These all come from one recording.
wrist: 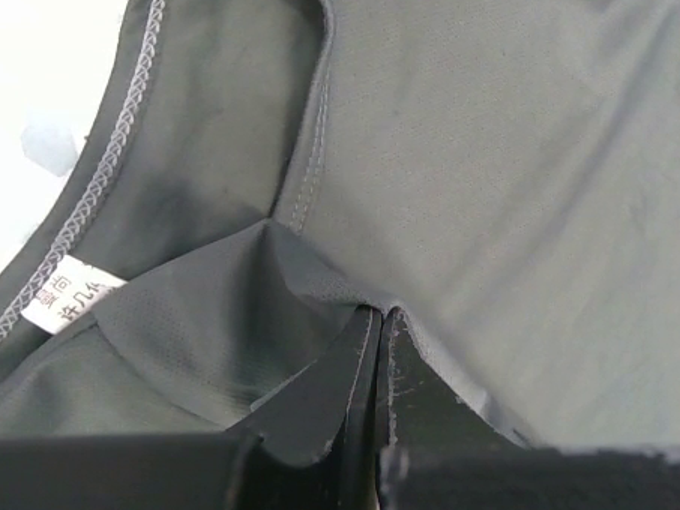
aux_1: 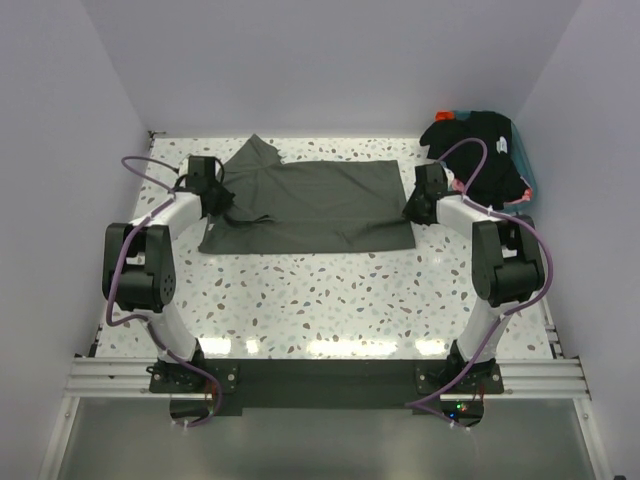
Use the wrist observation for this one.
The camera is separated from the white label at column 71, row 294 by 6.6 in.
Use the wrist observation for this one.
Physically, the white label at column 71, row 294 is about 0.9 in in length.
